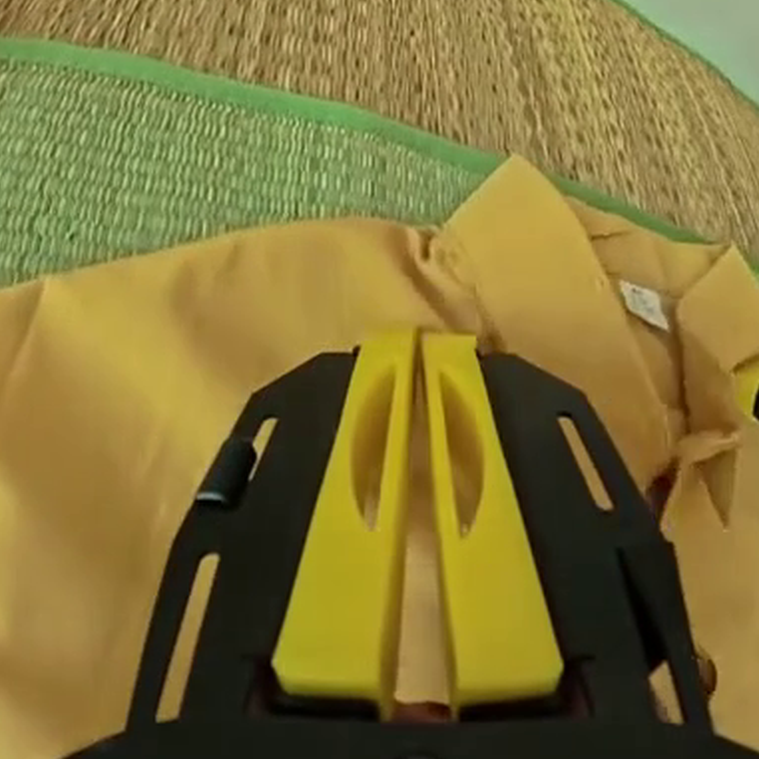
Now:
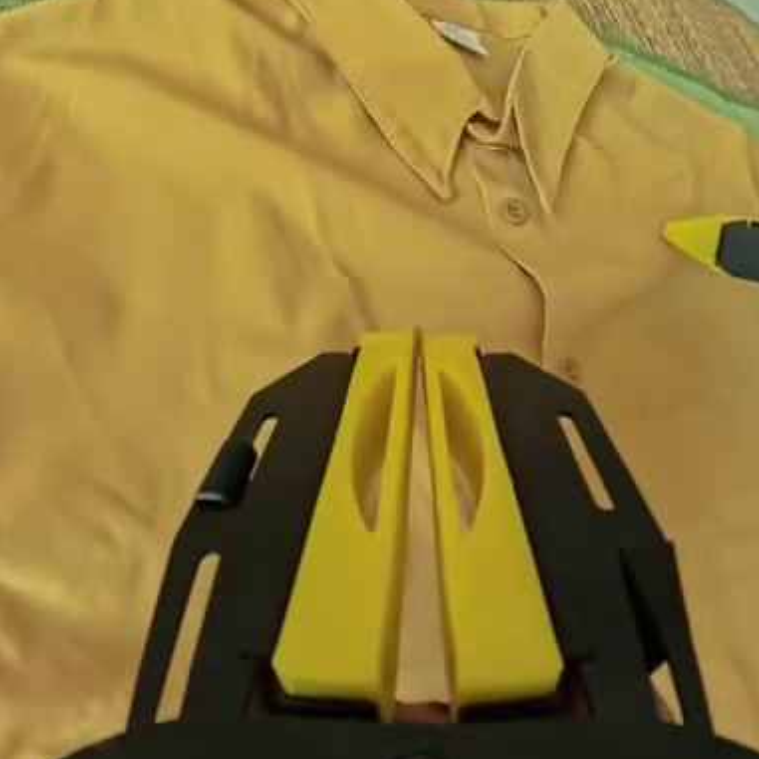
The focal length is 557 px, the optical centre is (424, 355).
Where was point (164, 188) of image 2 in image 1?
hidden
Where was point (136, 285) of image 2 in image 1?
out of view
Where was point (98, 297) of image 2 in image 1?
out of view
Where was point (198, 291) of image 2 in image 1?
hidden
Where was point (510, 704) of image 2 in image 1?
on the gripper
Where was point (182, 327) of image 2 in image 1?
out of view
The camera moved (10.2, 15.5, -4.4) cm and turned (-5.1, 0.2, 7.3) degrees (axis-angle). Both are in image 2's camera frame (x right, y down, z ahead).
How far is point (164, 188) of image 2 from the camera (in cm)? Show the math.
Same point in image 1: hidden, so can't triangulate
Depth ≈ 23.4 cm
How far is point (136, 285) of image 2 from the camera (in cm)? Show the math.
Same point in image 1: out of view, so can't triangulate
Depth ≈ 21.6 cm
